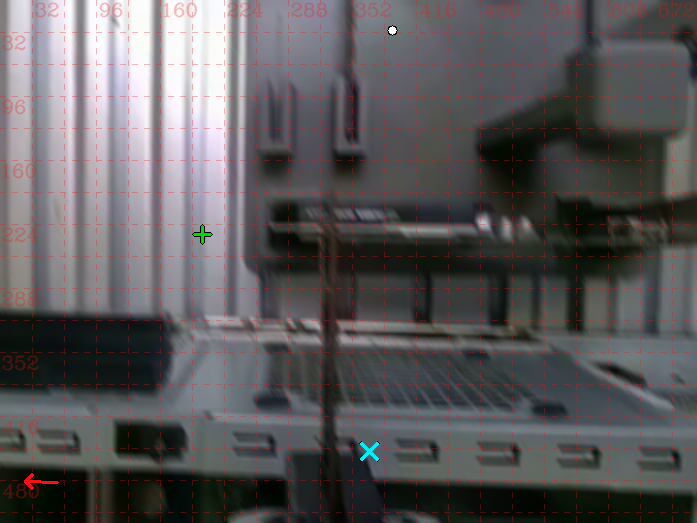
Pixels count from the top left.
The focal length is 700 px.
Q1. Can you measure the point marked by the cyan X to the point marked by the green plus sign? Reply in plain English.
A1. About 0.191 meters, straight-line.

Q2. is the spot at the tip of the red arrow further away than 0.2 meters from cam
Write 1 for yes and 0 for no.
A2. 1

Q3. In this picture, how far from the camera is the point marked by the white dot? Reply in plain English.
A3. About 0.348 meters.

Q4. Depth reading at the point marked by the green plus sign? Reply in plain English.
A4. Roughly 0.351 meters from the viewpoint.

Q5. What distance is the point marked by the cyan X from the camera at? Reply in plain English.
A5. 0.190 meters from the camera.

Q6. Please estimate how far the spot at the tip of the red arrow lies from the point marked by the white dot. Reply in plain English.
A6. Straight line: 0.291 meters.

